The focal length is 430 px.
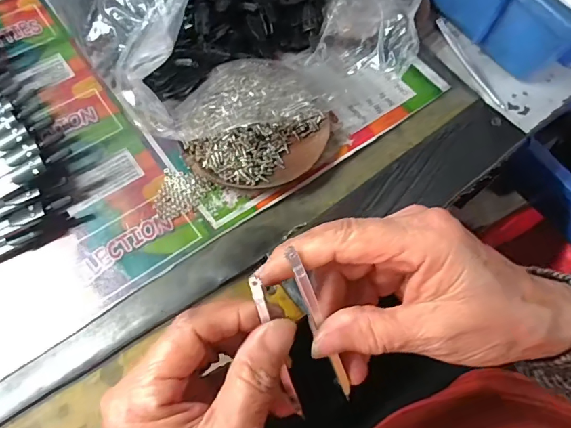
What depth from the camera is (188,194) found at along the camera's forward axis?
0.312 m

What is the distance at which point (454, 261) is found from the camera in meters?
0.183

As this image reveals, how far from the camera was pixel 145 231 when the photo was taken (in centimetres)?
29.8

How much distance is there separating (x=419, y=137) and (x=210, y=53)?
179mm

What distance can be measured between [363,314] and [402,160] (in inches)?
6.81

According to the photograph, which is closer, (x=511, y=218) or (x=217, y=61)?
(x=217, y=61)

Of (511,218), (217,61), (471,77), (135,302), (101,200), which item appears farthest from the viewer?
(511,218)

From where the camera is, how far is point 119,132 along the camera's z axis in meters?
0.330

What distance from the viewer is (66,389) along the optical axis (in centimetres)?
25.2

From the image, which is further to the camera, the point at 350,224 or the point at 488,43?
the point at 488,43

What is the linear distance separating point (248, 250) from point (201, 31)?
184mm

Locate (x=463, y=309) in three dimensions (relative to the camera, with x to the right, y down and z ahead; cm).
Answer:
(7.4, 4.0, 18.7)

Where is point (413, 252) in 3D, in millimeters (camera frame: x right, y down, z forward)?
(53, 16, 183)

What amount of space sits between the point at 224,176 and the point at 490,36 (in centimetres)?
27.0

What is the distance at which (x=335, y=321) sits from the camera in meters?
0.196

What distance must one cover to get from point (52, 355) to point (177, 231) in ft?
0.355

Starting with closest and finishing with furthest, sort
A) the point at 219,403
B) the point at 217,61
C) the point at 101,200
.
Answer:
1. the point at 219,403
2. the point at 101,200
3. the point at 217,61

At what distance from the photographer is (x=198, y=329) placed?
0.183 metres

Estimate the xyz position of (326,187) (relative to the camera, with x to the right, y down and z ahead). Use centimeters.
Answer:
(3.0, -2.0, 32.2)

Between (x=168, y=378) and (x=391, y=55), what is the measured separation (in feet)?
0.948

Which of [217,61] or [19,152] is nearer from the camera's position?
[19,152]

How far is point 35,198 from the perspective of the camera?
27.8 centimetres

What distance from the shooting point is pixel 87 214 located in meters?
0.300
